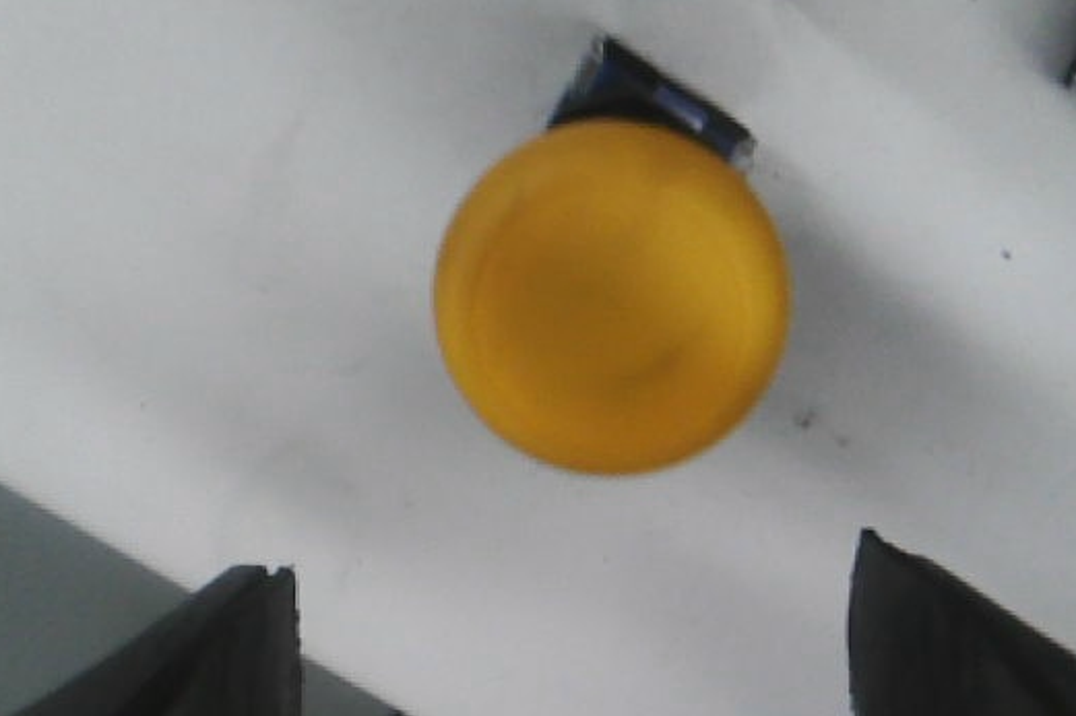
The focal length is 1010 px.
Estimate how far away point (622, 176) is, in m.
0.101
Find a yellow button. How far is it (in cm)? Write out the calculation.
Location: (614, 285)
Edges: (454, 219), (770, 377)
Size in the image = √((770 − 454)² + (377 − 219)²) = 353 px
Actual size ≈ 3.7 cm
Depth = focal length × actual size ÷ size in the image = 1010 × 3.7 ÷ 353 = 10.6 cm
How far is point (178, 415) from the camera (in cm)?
19.6
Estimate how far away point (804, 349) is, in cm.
18.4
